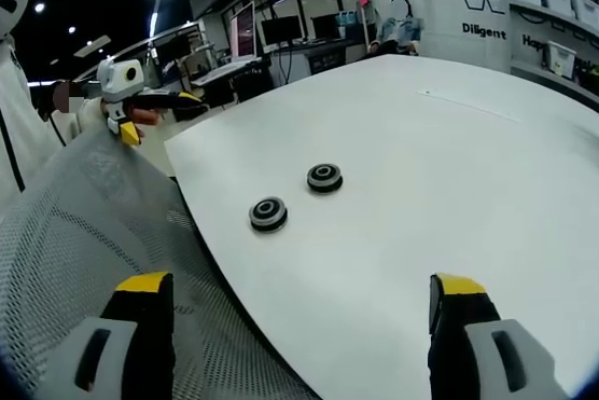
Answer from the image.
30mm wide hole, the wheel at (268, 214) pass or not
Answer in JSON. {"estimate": false}
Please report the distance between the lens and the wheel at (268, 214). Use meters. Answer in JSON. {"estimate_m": 0.240}
